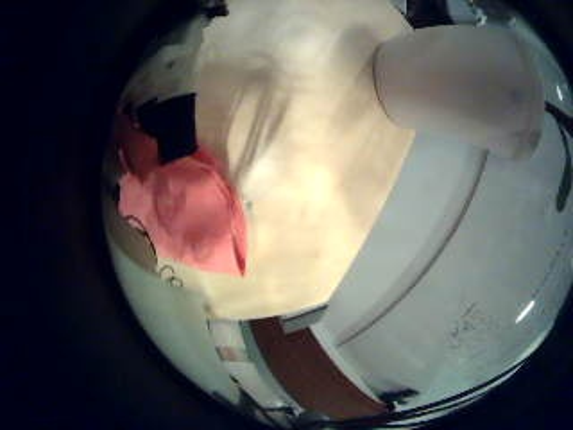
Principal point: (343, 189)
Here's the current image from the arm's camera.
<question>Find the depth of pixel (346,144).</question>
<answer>The z-distance from the camera to pixel (346,144) is 17.9 cm.</answer>
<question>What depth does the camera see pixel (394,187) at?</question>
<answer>From the viewpoint of this photo, pixel (394,187) is 72.0 cm away.</answer>
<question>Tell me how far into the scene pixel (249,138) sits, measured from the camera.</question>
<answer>The camera sees pixel (249,138) at a depth of 11.0 cm.</answer>
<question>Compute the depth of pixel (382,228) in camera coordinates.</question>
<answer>Pixel (382,228) appears at a camera distance of 74.4 cm.</answer>
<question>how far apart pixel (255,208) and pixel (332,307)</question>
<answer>Measured in 3D, the distance from pixel (255,208) to pixel (332,307) is 129.4 cm.</answer>
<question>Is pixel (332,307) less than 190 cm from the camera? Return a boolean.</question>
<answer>true</answer>
